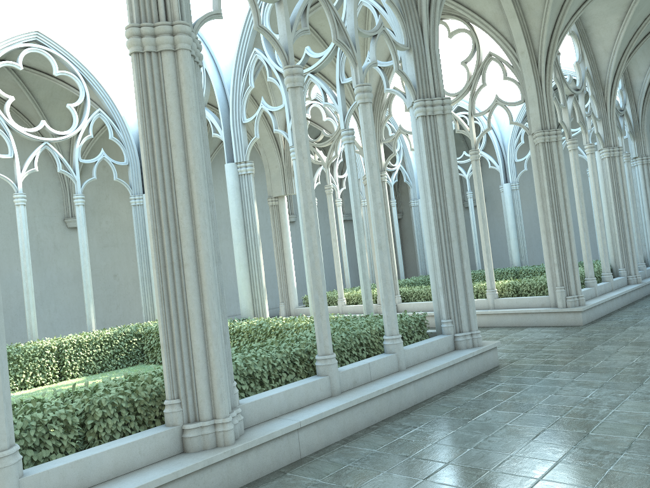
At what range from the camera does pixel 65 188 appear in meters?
16.9

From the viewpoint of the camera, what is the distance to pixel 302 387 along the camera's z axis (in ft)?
19.2

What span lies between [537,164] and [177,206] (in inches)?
366

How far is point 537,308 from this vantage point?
12073 mm

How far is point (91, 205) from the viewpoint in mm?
17533

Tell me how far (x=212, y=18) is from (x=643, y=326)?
930 centimetres

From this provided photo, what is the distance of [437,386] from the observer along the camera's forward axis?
7.19 meters

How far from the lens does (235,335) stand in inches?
404

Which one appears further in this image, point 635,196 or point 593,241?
point 593,241

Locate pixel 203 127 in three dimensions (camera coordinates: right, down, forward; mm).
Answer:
(-1134, -1086, 5250)

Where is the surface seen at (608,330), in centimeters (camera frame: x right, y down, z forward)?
(523, 160, 1039)

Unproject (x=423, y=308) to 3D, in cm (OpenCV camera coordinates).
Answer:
(248, 162, 1416)

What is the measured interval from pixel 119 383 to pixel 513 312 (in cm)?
921

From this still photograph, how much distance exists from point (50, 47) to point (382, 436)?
1184cm

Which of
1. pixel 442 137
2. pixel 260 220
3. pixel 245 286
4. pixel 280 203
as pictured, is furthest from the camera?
pixel 260 220

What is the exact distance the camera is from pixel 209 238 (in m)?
4.94

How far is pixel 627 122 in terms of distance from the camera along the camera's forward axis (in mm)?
17433

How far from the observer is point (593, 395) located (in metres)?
6.32

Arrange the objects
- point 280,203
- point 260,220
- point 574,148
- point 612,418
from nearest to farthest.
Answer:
point 612,418, point 574,148, point 280,203, point 260,220

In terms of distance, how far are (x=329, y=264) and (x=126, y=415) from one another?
20.5 m

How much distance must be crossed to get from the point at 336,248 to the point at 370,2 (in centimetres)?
805

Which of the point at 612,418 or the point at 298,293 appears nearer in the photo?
the point at 612,418

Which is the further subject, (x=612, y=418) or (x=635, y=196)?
(x=635, y=196)
